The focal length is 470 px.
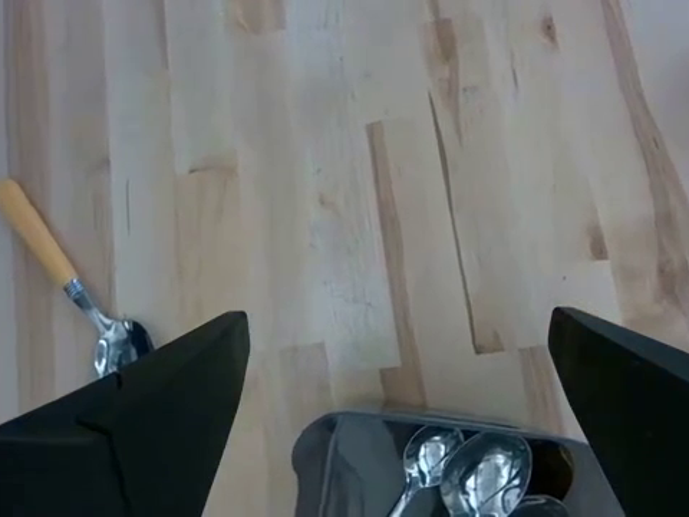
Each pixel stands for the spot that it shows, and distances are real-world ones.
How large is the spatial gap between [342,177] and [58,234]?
0.197m

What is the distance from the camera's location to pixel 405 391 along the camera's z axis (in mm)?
276

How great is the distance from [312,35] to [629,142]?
0.715 feet

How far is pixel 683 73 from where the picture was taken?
280 mm

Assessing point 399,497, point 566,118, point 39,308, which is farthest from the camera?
point 39,308

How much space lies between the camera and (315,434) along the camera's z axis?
27.8 centimetres

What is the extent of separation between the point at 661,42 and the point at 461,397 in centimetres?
25.6

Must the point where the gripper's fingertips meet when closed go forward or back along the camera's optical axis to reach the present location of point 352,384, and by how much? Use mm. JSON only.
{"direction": "forward", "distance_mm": 172}

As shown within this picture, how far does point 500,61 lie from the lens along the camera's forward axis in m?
0.298

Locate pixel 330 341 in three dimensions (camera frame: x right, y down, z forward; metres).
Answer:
(-0.008, 0.050, 0.286)

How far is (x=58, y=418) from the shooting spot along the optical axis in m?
0.062

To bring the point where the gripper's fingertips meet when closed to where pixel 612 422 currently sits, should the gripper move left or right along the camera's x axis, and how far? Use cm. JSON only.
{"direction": "right", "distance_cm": 3.3}

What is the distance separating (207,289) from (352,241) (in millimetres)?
97

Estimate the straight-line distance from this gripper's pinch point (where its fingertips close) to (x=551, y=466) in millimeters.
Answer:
158

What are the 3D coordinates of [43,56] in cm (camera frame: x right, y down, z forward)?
(-21.9, -14.7, 34.8)

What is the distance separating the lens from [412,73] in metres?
0.305

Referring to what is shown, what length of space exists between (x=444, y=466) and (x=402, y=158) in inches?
7.10

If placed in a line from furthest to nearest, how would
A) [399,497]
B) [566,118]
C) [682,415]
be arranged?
[566,118], [399,497], [682,415]

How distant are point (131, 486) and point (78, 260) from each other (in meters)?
0.296

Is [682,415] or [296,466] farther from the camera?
[296,466]

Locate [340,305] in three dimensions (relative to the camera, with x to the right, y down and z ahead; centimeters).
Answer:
(-0.2, 2.9, 28.9)

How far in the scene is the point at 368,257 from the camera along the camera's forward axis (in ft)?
0.954

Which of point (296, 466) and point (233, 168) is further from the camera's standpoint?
point (233, 168)

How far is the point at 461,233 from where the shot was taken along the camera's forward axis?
0.285 m

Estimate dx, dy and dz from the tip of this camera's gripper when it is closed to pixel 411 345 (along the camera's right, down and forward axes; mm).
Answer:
(24, 34, 170)

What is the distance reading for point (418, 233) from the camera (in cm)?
28.9
